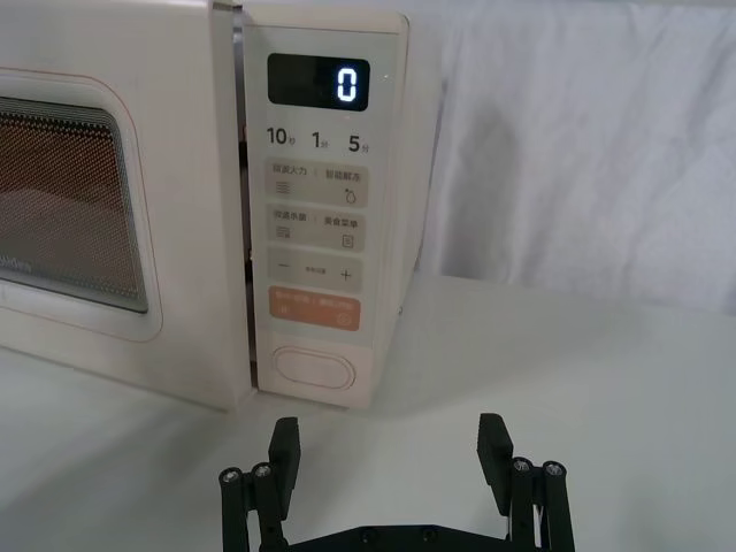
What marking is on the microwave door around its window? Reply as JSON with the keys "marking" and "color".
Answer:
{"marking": "thin rounded outline", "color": "reddish"}
which one is more distant the surface at 592,170 or the surface at 176,405
Answer:
The surface at 592,170
How far is the control panel near 316,207 from where the picture was taken? Measure in millimetres.
Answer:
Around 253 millimetres
Is the surface at 493,383 nearer the camera than the surface at 529,133, or is it the reverse?
Answer:
The surface at 493,383
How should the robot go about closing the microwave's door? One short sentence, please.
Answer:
Push the door's front gently and steadily until it latches, keeping the fingers out of the gap.
Estimate the camera's range to the oval button near 314,367. Measure in millimetres.
Answer:
Around 304 millimetres
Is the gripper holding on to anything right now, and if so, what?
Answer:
No, it's empty.
